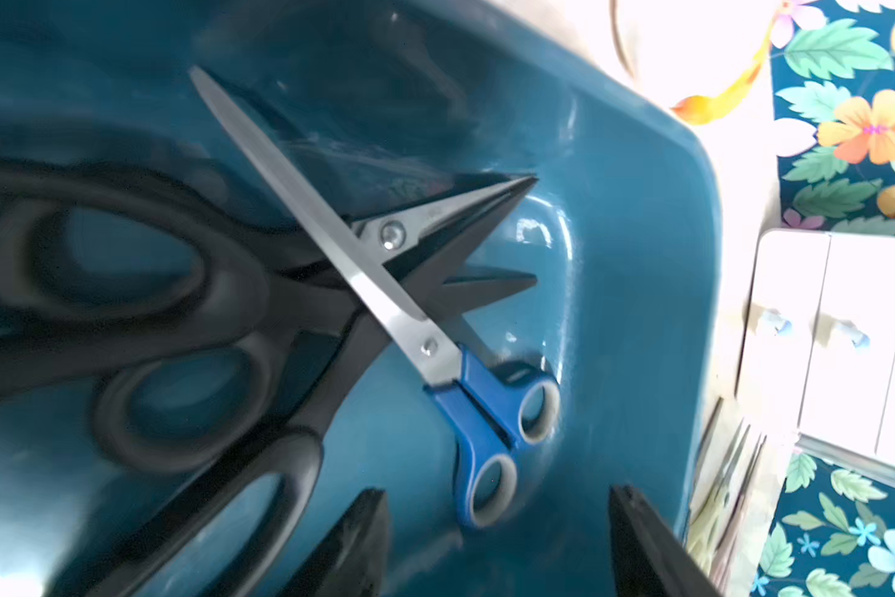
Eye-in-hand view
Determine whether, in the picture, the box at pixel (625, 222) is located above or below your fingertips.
above
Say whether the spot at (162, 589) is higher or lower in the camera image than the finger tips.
lower
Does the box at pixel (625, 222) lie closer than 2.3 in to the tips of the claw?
no
